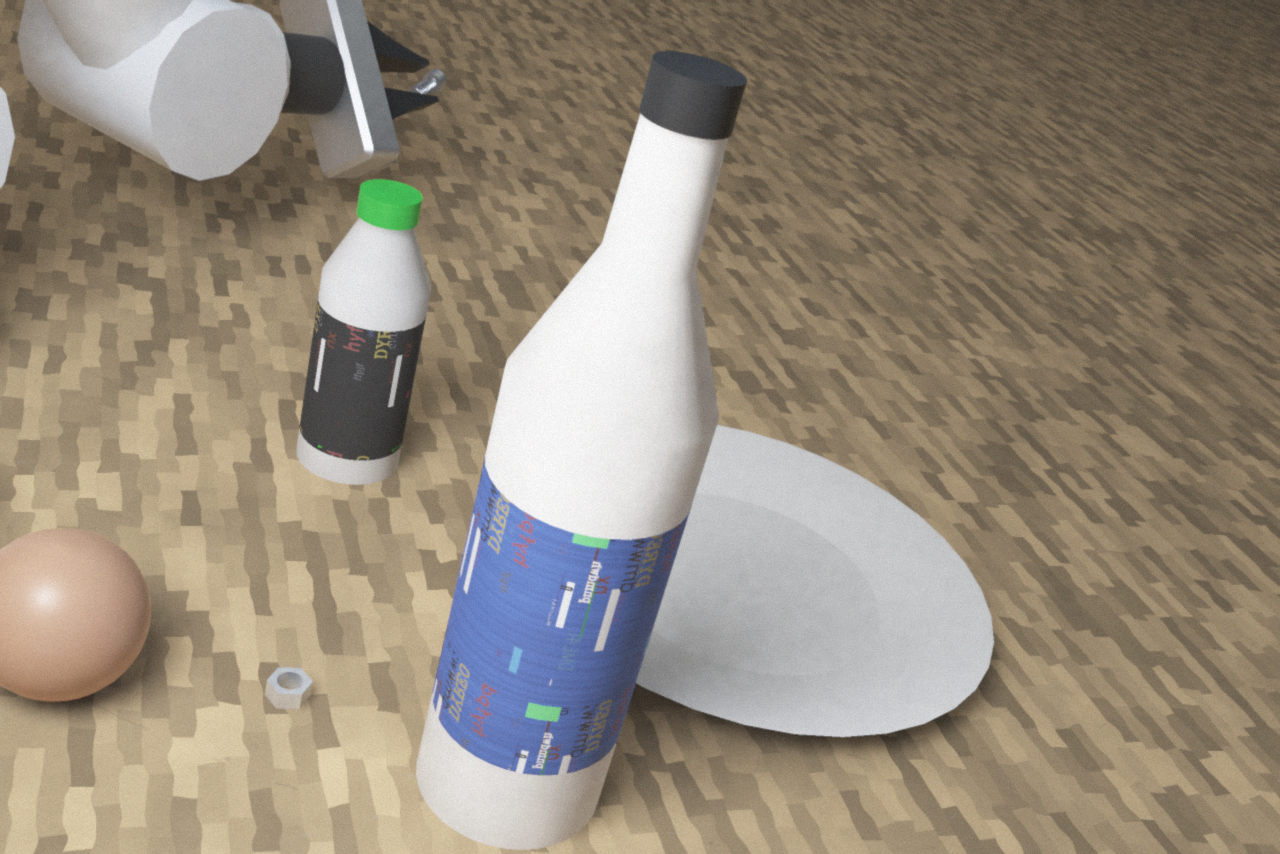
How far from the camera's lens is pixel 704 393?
46.4cm

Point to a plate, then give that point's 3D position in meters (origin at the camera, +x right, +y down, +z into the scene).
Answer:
(813, 601), at (0.091, 0.091, 0.726)

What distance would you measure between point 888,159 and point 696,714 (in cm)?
97.3

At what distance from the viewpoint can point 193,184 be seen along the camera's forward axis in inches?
39.07

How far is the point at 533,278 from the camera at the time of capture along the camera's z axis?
99.7 centimetres

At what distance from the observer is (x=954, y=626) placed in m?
0.719

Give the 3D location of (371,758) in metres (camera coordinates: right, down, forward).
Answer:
(-0.108, 0.134, 0.560)

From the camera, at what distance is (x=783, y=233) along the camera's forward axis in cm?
120.4

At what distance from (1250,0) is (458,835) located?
357.5cm

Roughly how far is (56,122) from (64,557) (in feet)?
2.024

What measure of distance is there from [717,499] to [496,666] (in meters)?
0.310

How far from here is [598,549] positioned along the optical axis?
468 millimetres

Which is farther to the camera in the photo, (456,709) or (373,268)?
(373,268)

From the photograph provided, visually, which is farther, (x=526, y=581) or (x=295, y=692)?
(x=295, y=692)

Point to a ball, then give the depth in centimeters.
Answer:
(68, 614), 51.0 centimeters

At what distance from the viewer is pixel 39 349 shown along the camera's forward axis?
759 mm

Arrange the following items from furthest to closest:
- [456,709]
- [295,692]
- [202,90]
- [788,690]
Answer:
[202,90]
[788,690]
[295,692]
[456,709]

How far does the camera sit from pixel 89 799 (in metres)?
0.509

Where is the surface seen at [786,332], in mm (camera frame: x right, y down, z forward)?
(108, -70, 1024)
